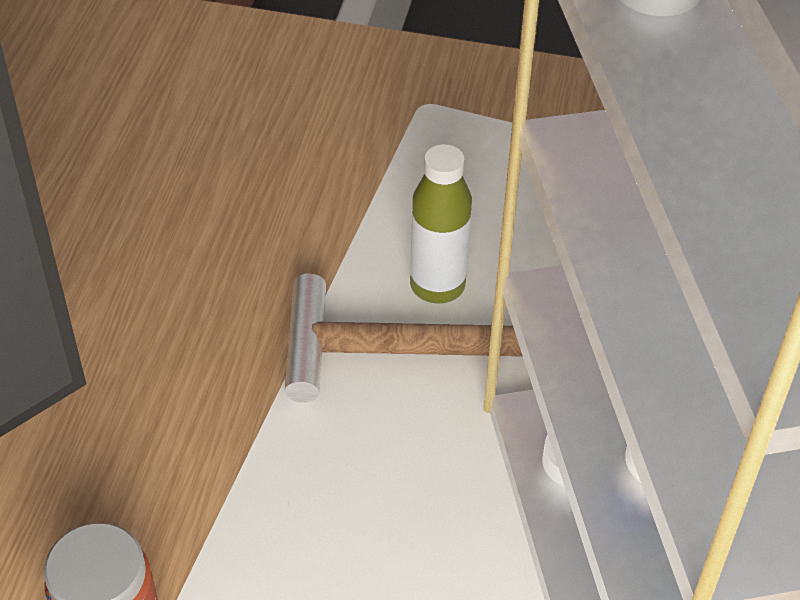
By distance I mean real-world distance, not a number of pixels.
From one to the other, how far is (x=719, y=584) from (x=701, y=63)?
25.2cm

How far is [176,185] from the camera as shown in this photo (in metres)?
1.273

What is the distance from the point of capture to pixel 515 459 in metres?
1.070

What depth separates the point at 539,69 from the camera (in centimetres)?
138.0

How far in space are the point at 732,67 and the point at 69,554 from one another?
0.513 metres

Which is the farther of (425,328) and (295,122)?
(295,122)

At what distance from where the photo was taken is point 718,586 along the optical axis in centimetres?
68.2

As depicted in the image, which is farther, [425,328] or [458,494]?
[425,328]

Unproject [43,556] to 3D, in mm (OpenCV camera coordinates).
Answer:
(-255, 184, 1031)

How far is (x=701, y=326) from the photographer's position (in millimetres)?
616

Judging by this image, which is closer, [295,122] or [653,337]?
[653,337]

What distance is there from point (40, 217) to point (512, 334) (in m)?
0.436

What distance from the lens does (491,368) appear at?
1.074 metres

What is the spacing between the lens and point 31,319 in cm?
86.9

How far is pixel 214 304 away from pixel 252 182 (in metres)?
0.143

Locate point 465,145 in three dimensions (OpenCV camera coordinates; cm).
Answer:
(6.0, -14.0, 130.9)

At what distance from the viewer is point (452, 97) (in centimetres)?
135.3

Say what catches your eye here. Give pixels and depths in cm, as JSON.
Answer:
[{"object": "hammer", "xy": [368, 338], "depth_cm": 113.4}]
